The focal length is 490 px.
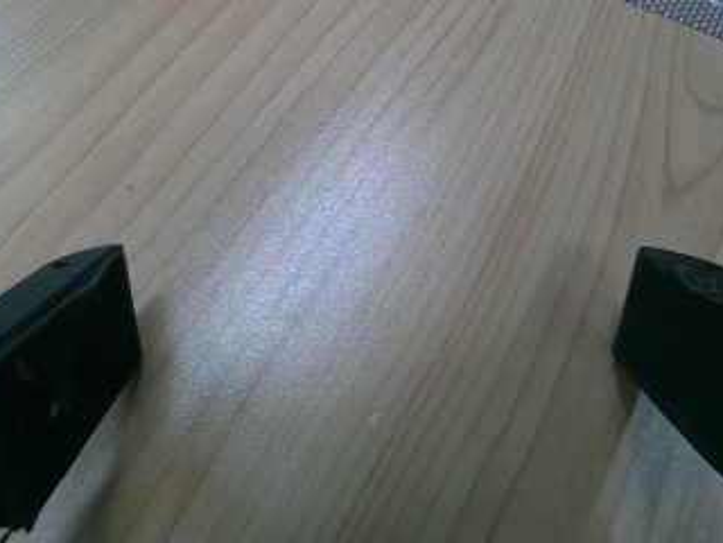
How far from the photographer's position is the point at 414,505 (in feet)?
0.286

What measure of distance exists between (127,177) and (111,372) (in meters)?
0.051

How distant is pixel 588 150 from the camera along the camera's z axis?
4.64 inches

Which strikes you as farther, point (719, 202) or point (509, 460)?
point (719, 202)

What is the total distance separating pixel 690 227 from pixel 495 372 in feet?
0.189

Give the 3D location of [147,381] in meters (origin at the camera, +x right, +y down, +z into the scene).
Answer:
(-0.041, 0.021, 0.093)

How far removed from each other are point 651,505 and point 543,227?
5.7 centimetres

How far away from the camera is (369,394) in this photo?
0.094 meters

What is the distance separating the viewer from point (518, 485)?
8.9cm

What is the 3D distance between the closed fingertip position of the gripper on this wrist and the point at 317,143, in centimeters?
3.6

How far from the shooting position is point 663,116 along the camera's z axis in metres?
0.123

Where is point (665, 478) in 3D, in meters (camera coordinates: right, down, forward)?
(0.056, 0.038, 0.091)

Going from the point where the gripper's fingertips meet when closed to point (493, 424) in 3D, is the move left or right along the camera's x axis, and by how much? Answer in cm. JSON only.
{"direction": "right", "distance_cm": 1.9}

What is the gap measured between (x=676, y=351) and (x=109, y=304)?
0.088 meters

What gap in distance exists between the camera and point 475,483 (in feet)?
0.292

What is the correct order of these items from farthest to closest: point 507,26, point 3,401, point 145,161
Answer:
point 507,26 → point 145,161 → point 3,401

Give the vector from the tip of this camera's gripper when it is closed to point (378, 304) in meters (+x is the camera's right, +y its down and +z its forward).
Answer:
(-0.003, 0.005, -0.011)

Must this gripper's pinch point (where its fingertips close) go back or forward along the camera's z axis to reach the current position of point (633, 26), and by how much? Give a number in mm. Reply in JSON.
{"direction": "forward", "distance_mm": 23}

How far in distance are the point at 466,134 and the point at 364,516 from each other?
86 mm

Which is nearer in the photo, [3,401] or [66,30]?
[3,401]

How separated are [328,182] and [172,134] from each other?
39 millimetres

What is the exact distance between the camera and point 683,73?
12.9cm

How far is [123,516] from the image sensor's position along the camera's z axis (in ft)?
0.275

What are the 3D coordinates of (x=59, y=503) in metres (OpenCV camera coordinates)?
(-0.053, 0.041, 0.084)

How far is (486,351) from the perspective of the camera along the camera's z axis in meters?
0.098

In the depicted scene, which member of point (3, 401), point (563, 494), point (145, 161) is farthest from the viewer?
point (145, 161)
